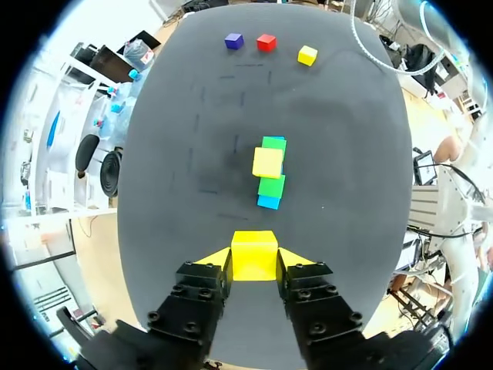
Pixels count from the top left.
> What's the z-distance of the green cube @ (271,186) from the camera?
20.0 cm.
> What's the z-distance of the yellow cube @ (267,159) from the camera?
17.4 cm.
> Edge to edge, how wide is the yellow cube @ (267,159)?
My estimate is 3.0 cm.
